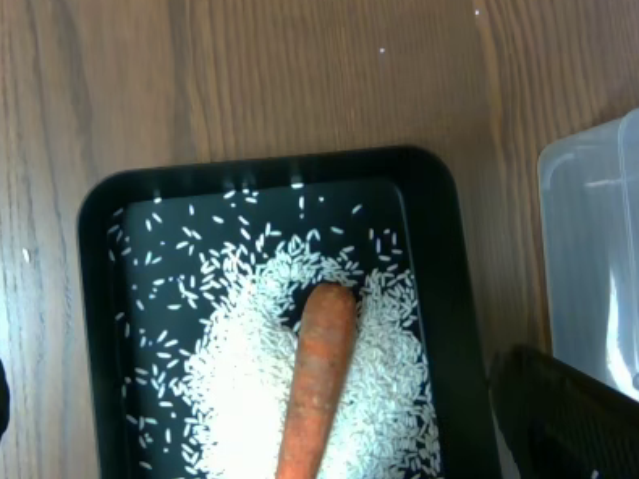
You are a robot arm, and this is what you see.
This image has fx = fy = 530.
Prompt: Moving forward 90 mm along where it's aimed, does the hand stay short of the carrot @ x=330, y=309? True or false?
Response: true

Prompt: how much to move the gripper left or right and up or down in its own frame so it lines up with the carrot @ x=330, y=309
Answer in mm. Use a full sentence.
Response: It's 42 mm right and 96 mm down in the gripper's frame.

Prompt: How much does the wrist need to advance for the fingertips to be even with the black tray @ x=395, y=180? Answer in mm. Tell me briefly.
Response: About 201 mm, forward only.

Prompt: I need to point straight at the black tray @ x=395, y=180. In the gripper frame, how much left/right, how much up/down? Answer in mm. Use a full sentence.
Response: It's 85 mm right and 55 mm down in the gripper's frame.

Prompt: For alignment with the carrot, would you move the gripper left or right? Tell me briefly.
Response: right

